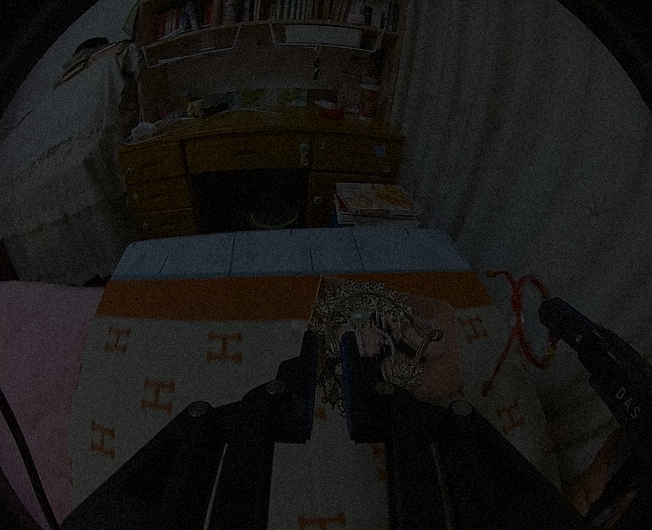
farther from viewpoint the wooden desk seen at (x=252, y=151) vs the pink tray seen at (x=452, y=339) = wooden desk
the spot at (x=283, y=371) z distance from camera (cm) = 8.8
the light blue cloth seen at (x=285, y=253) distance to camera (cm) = 40.1
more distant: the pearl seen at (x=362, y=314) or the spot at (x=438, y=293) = spot at (x=438, y=293)
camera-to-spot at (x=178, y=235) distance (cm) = 102.7
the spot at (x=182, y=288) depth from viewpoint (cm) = 33.1
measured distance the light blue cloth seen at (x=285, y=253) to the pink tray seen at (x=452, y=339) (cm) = 27.9
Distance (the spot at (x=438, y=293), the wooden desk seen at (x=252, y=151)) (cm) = 79.6
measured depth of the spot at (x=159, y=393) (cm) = 22.3
